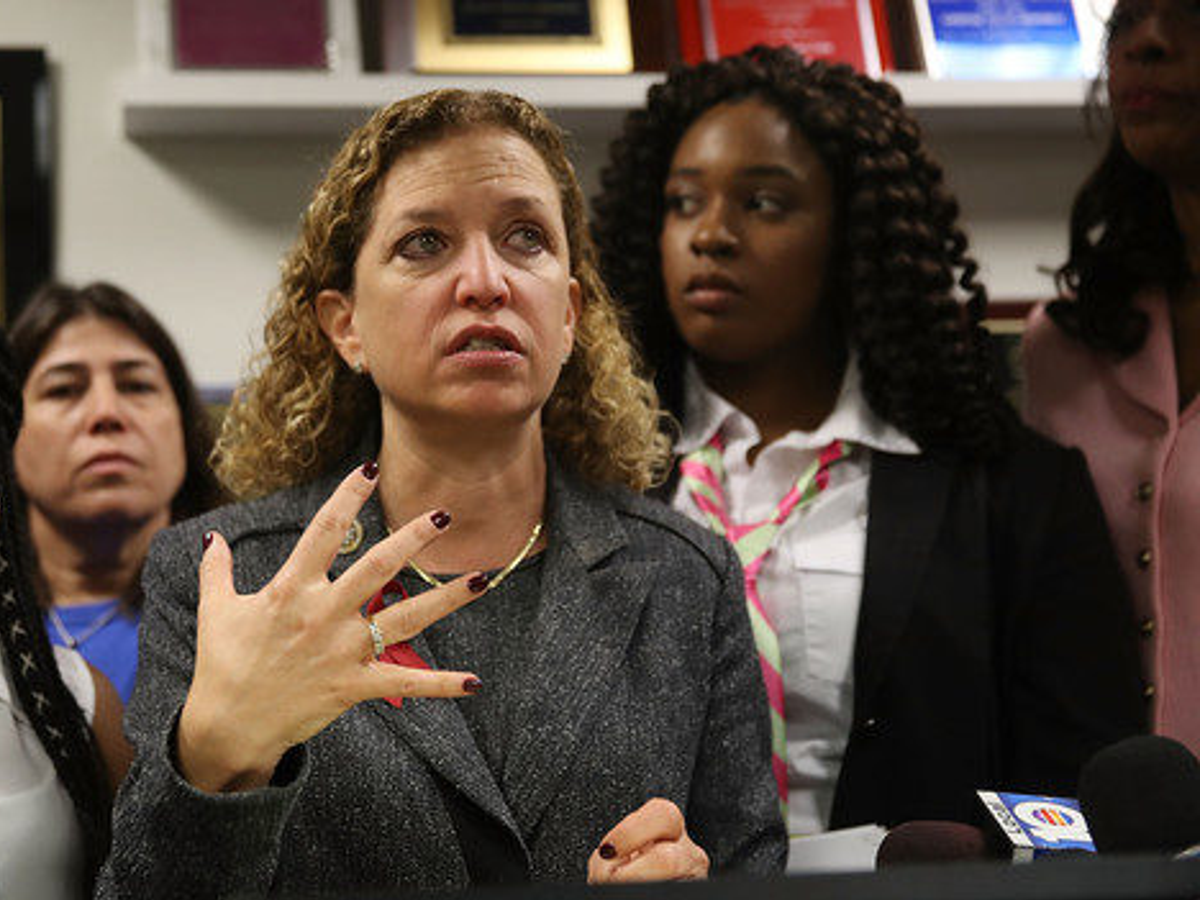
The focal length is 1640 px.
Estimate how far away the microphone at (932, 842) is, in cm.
134.0
